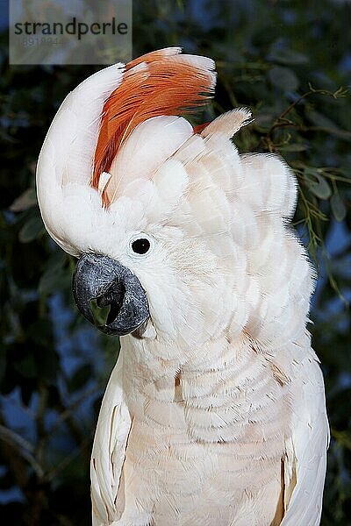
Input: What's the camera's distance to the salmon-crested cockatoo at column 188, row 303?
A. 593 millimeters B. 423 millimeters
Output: A
